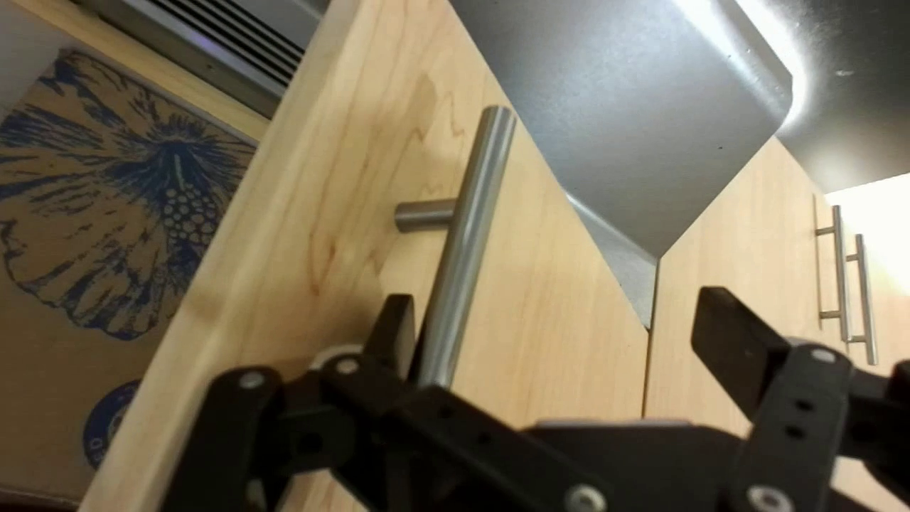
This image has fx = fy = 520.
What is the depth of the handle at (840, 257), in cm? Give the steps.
Real size ≈ 18.9 cm
Edge pixels: (835, 205), (849, 342)
Size in pixels = √((849 − 835)² + (342 − 205)²) = 138 px
Distance = focal length × real size ÷ size in pixels = 520 × 18.9 ÷ 138 = 71.2 cm
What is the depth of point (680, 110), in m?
0.350
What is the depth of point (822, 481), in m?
0.073
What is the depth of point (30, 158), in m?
0.234
